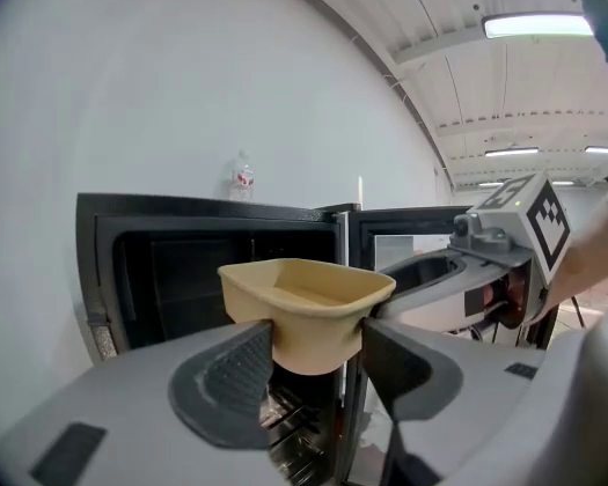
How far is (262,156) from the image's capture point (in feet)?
1.899

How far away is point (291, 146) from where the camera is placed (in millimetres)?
657

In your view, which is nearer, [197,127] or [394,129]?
[197,127]

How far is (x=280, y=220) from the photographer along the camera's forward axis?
0.233 m

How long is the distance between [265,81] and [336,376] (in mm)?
994

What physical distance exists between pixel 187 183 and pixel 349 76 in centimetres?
129.8

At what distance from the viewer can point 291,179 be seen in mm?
669

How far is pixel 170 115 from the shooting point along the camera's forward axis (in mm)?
361

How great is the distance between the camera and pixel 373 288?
0.494ft

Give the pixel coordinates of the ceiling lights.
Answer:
(539, 26)

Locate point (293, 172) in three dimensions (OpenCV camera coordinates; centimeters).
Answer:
(-4.4, -28.3, 67.4)

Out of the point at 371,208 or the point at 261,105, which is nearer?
the point at 261,105

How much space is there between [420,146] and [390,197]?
6.015ft

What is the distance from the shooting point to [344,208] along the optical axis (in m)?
0.301

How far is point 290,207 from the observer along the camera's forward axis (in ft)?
0.804

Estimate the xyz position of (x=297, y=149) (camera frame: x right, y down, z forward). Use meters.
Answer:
(-0.032, -0.390, 0.676)

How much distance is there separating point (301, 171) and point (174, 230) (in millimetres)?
631

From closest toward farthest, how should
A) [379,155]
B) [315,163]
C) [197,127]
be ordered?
[197,127] < [315,163] < [379,155]
